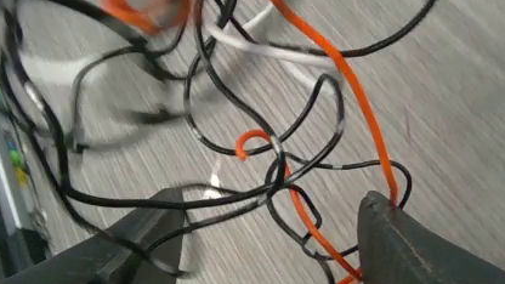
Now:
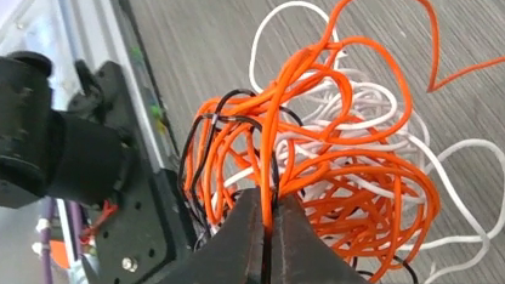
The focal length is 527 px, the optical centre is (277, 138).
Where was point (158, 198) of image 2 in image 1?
[10, 264]
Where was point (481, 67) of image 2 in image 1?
[409, 72]
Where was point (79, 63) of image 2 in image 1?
out of view
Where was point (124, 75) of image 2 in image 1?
out of view
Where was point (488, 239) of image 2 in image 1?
out of view
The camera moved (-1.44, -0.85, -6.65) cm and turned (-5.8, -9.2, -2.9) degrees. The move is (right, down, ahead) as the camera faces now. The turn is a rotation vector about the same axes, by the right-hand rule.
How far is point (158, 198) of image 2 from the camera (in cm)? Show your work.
Match in image 1: (10, 264)
Lens distortion: small
With the camera's turn undone = (10, 264) rotated by (5.8, 9.2, 2.9) degrees = (108, 192)
Shift in x = 108 - 158 = -50 px
Pixels from centre = 108 - 277 = -169 px
Depth = (focal length * move right - pixels from centre * move ahead) / shift = (527 * (-1.44) - (-169) * (-6.65)) / (-50) = (-758.88 - 1123.85) / (-50) = -1882.73 / (-50) = 37.7 cm
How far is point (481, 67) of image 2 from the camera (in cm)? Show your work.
Match in image 1: (409, 72)
Lens distortion: small
With the camera's turn undone = (409, 72) rotated by (5.8, 9.2, 2.9) degrees = (512, 21)
Shift in y = 21 - 67 = -46 px
Pixels from centre = 21 - 138 = -117 px
Depth = (focal length * move down - pixels from centre * move ahead) / shift = (527 * (-0.85) - (-117) * (-6.65)) / (-46) = (-447.95 - 778.05) / (-46) = -1226 / (-46) = 26.7 cm
